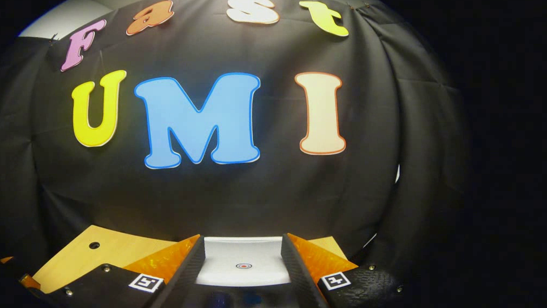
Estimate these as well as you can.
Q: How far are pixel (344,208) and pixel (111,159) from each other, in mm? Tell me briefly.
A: Just about 836 mm.
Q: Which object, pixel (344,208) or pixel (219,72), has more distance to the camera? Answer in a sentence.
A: That's pixel (344,208).
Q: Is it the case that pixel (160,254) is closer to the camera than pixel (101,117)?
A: yes
